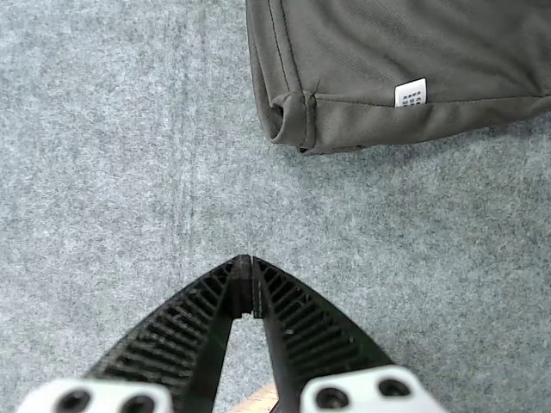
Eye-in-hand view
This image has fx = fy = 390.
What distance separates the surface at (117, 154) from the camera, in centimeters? Approximately 23.2 cm
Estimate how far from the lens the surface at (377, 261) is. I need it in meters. Approximately 0.211 m
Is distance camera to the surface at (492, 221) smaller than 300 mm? Yes
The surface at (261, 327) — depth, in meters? Approximately 0.219 m
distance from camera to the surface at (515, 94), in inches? Approximately 7.6 in
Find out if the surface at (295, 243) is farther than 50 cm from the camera No
